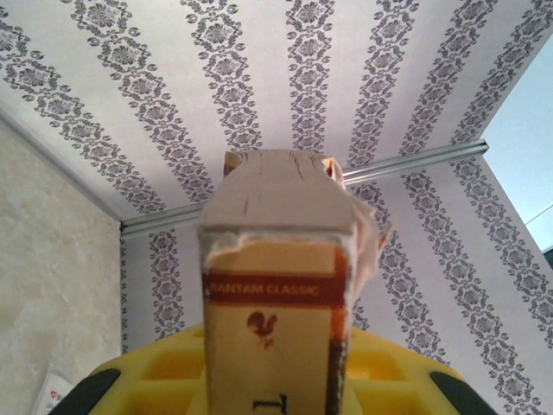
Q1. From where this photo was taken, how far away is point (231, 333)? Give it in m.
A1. About 0.050 m.

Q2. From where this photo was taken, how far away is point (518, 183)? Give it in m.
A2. About 0.832 m.

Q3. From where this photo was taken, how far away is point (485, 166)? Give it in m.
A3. About 0.876 m.

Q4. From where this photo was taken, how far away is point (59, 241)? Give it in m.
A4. About 0.562 m.

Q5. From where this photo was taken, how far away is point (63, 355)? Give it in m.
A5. About 0.508 m.

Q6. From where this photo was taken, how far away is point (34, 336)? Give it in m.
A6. About 0.460 m.

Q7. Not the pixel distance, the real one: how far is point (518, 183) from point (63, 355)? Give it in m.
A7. Looks like 1.023 m.

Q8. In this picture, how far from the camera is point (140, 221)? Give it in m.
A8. 0.870 m, roughly.

